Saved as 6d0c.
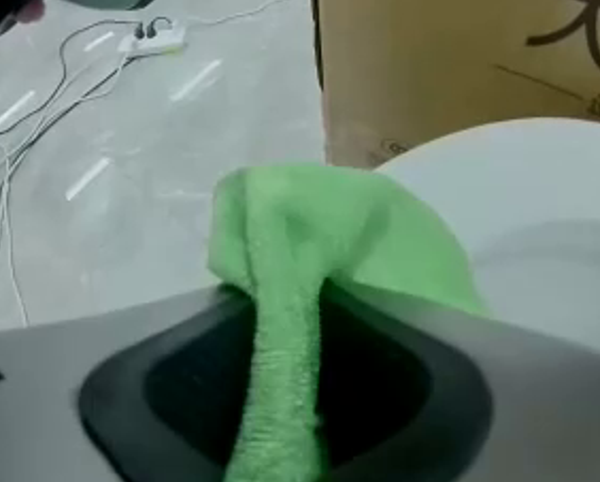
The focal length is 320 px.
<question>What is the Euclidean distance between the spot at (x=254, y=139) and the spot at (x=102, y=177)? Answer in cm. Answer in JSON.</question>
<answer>{"value_cm": 36.2}</answer>
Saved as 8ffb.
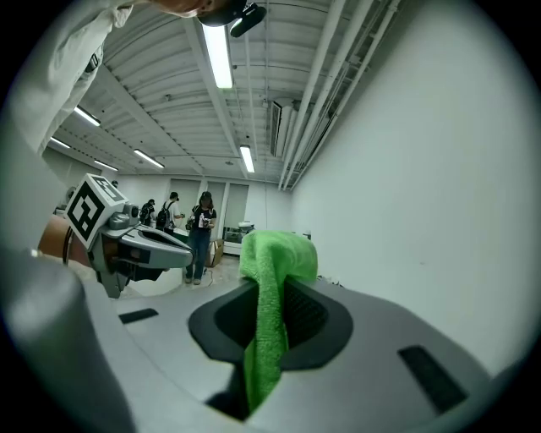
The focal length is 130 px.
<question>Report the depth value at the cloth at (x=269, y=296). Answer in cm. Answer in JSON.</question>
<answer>{"value_cm": 8.8}</answer>
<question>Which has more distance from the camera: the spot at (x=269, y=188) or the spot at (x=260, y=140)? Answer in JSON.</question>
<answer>{"value": "spot at (x=269, y=188)"}</answer>
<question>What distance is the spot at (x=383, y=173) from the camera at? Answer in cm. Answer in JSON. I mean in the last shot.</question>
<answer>{"value_cm": 65.8}</answer>
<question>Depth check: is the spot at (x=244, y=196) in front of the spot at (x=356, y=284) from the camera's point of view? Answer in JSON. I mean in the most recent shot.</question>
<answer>{"value": false}</answer>
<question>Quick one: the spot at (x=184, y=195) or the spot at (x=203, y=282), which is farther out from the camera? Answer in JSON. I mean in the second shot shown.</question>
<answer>{"value": "spot at (x=184, y=195)"}</answer>
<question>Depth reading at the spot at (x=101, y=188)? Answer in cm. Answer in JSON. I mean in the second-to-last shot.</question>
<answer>{"value_cm": 65.1}</answer>
